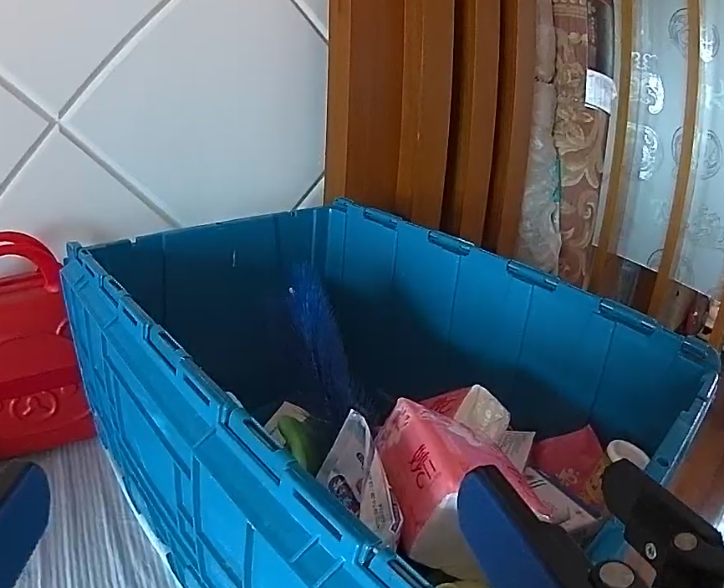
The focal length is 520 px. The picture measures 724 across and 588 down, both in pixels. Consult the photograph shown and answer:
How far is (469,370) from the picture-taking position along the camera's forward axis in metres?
0.605

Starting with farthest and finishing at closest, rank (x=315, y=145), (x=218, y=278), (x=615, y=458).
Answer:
1. (x=315, y=145)
2. (x=218, y=278)
3. (x=615, y=458)

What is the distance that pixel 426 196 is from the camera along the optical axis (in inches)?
35.73

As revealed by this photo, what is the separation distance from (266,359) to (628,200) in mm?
1184

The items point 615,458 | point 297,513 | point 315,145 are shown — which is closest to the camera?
point 297,513

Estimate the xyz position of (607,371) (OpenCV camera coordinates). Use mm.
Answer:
(251, 73, 475)

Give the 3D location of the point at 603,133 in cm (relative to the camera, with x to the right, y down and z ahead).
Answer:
(62.7, -40.0, 116.2)

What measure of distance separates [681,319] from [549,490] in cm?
286.3

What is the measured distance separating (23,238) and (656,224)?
1.498 meters

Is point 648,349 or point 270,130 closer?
point 648,349

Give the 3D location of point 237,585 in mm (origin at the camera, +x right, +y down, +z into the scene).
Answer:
(-66, 171, 261)

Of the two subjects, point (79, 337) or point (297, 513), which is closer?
point (297, 513)

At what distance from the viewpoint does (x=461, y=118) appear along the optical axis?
91.7 centimetres

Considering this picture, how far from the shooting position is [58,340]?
54.0cm

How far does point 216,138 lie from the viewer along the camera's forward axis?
766 mm

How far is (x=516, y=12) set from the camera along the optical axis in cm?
90.0

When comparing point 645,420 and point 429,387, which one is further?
point 429,387

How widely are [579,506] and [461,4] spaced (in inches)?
32.62

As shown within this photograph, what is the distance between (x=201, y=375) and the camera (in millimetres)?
294

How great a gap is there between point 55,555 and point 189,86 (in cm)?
67.2

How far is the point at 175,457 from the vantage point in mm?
292

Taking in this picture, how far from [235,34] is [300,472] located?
28.22 inches

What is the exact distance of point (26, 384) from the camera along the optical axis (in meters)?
0.527
